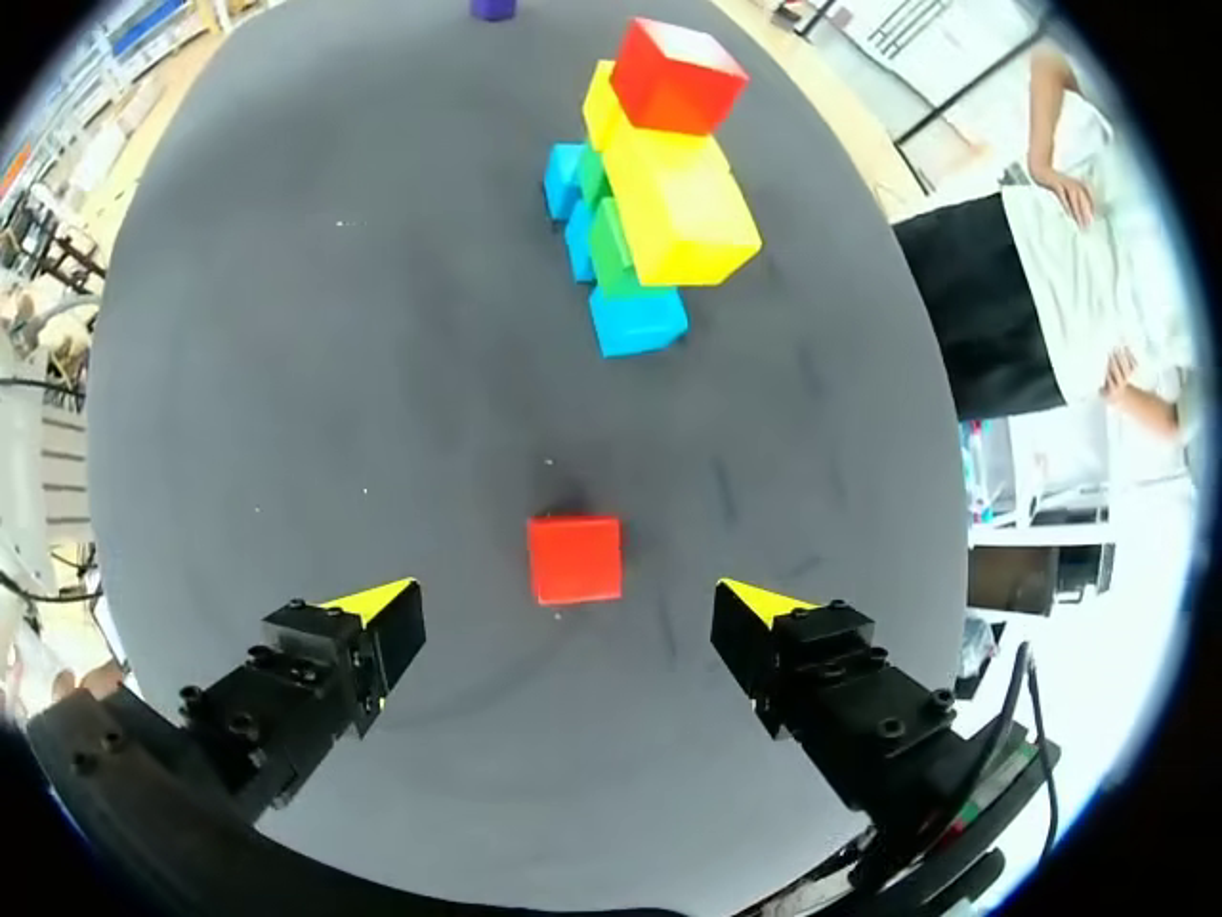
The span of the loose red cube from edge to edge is 1.3 inches.
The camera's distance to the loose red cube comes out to 5.4 inches.
